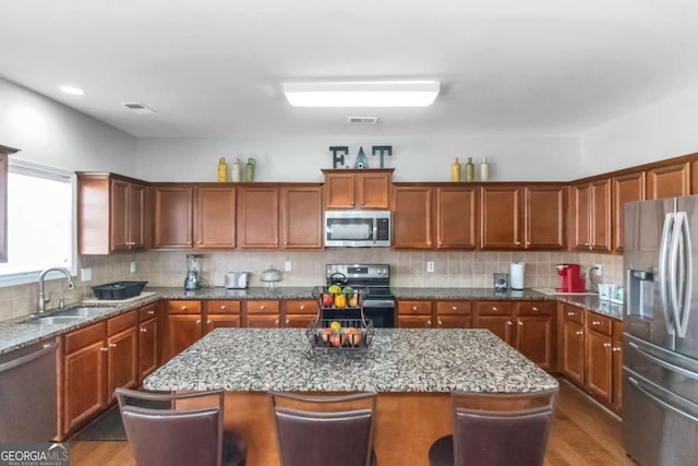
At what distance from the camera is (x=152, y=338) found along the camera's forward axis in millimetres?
3758

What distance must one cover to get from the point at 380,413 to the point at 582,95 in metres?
3.02

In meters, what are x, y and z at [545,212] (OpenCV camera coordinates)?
(2.20, -0.23, 4.20)

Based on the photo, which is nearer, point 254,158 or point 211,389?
point 211,389

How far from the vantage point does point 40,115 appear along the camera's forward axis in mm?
3104

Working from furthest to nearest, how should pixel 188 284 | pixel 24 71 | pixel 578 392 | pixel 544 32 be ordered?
pixel 188 284, pixel 578 392, pixel 24 71, pixel 544 32

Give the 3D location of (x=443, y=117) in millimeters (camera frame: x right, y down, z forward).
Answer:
(938, -1149, 3725)

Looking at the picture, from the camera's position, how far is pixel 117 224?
3648mm

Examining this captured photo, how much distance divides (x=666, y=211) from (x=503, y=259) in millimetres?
2203

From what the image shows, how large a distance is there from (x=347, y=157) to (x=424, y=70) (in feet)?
6.40

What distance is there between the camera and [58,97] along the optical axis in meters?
3.17

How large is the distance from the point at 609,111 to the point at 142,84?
13.6 feet

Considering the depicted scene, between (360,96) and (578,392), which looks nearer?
(360,96)

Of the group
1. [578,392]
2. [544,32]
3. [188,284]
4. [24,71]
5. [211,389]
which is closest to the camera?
[211,389]

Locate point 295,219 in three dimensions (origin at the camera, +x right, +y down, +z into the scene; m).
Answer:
(-0.61, -0.15, 4.23)

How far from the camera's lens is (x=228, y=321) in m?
3.92

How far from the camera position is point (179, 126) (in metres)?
4.05

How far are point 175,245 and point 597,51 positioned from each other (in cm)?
424

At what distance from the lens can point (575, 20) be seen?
6.61 ft

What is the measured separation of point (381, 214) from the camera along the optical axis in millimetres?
4121

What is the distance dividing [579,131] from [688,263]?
2.58 metres

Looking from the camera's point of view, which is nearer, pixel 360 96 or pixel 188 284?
pixel 360 96

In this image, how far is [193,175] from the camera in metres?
4.56
